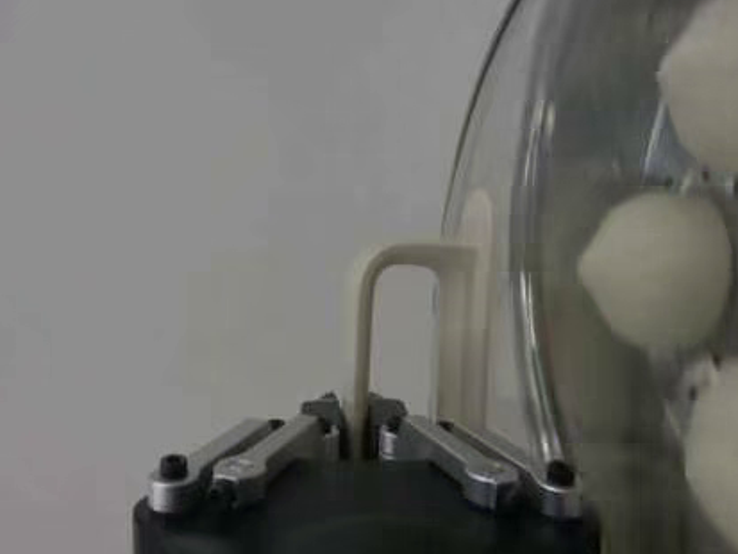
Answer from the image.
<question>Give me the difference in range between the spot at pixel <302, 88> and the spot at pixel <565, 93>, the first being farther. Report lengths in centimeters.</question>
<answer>20.1 cm</answer>
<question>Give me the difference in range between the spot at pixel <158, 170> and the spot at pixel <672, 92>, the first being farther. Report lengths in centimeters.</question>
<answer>26.4 cm</answer>
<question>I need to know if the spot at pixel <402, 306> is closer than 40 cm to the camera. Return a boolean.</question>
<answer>false</answer>
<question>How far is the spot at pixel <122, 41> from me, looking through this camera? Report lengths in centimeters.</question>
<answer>49.4 cm</answer>
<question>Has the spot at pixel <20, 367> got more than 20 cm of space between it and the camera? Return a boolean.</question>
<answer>true</answer>
